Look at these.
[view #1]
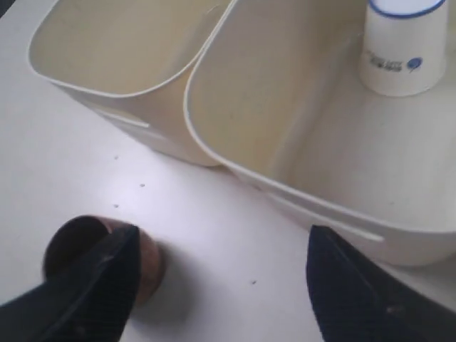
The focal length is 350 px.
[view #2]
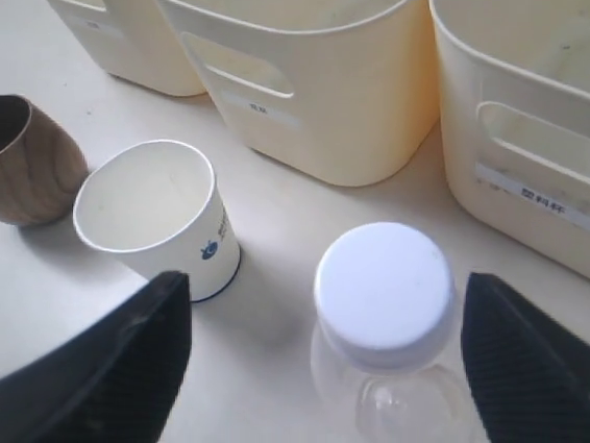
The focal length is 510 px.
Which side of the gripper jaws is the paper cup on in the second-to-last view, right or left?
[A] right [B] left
A

